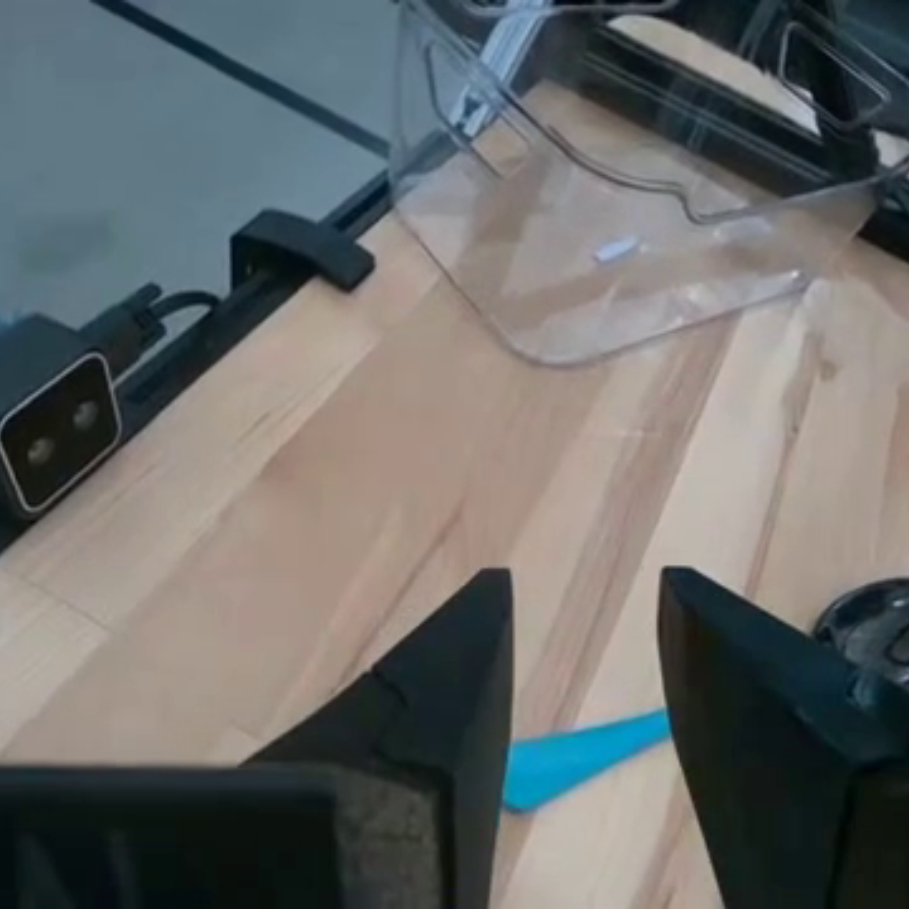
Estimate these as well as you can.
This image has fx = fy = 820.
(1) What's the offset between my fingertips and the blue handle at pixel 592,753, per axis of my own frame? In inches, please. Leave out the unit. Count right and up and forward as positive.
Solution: (0.7, -4.9, 4.6)
